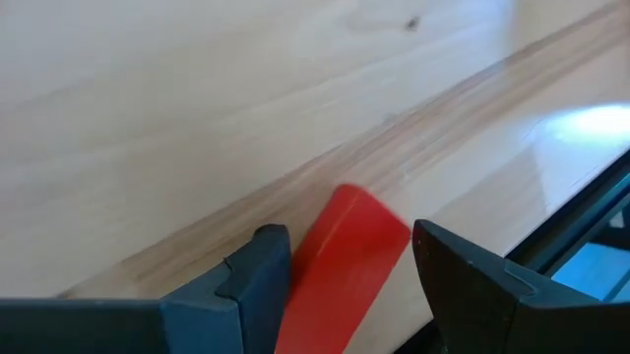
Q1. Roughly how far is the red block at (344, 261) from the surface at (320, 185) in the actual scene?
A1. ~2.8 centimeters.

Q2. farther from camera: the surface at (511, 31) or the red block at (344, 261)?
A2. The surface at (511, 31).

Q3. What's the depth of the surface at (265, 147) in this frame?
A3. ~10.8 centimeters.

